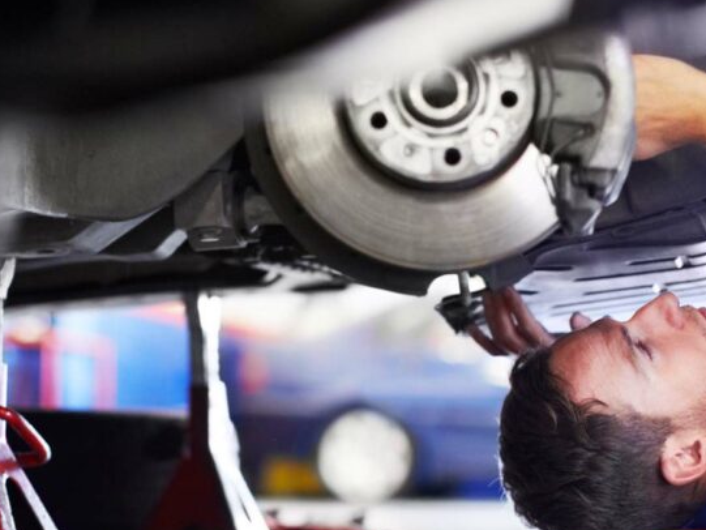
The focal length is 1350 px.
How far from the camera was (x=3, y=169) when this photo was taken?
1227 millimetres

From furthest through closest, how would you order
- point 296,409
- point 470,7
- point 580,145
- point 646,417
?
point 296,409
point 646,417
point 580,145
point 470,7

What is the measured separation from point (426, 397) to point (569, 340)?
13.3 ft

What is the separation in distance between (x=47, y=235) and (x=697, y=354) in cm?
76

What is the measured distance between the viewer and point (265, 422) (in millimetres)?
5559

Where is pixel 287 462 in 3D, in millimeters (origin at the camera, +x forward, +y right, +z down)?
(5789, -279, 848)

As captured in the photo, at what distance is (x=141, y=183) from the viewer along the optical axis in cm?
131

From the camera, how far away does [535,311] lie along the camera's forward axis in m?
2.00

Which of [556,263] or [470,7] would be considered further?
[556,263]

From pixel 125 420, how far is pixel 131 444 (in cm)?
5

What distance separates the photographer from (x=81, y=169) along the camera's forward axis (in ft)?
4.29

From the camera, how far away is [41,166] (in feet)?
4.28

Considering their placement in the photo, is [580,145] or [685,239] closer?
[580,145]

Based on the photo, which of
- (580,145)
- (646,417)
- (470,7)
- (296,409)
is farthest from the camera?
(296,409)

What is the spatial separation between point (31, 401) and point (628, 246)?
9.90 feet

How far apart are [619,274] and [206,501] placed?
83cm

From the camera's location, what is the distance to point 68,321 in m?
4.74

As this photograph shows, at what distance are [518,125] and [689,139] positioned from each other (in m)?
0.25

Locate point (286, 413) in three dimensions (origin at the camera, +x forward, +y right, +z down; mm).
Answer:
(5574, -274, 611)

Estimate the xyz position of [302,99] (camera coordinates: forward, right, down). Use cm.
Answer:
(120, -4, -15)

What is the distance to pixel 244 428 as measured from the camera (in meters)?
5.56

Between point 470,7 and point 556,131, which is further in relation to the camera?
point 556,131

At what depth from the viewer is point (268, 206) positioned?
1361 millimetres
